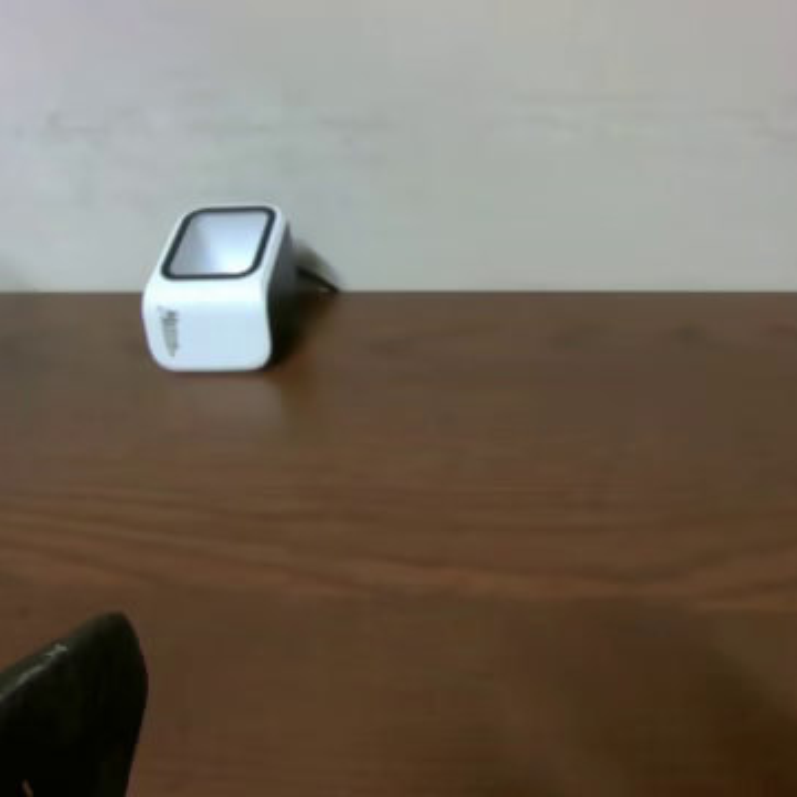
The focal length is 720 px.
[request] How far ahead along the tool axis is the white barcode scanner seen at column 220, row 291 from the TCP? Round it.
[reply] 40 cm
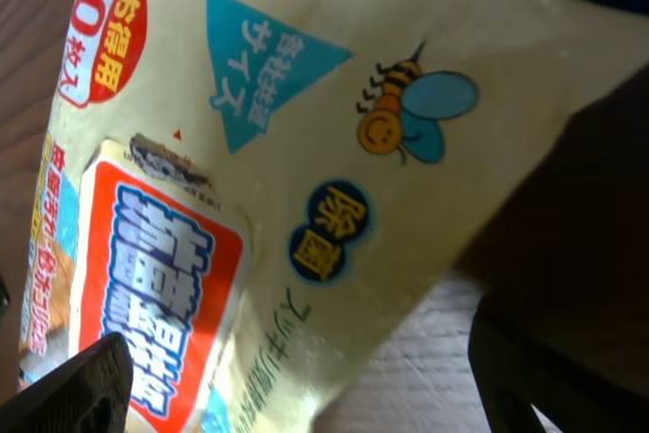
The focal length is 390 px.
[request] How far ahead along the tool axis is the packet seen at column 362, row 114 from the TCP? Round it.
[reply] 2 cm
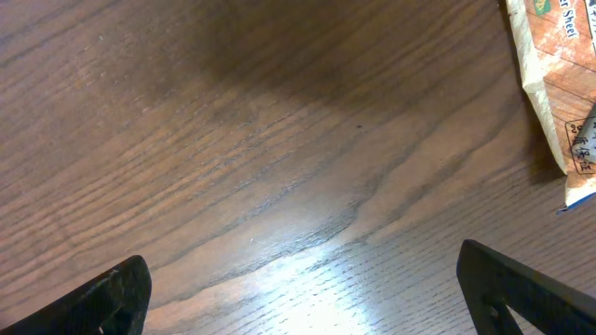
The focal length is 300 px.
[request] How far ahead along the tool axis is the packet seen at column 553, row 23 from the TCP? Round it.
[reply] 9 cm
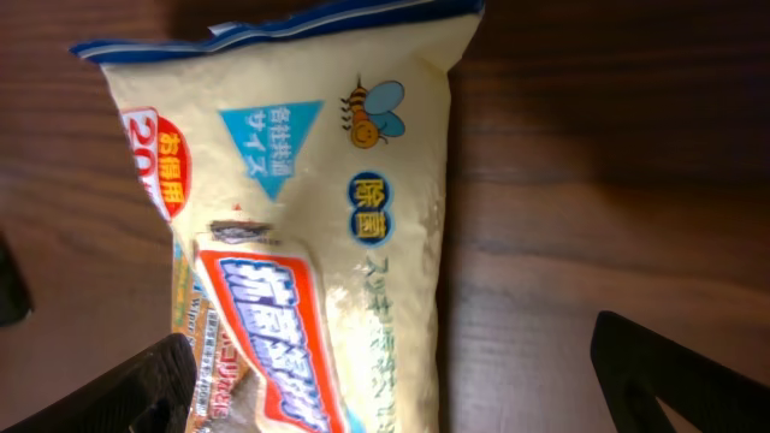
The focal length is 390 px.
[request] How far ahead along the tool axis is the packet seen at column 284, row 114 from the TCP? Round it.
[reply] 3 cm
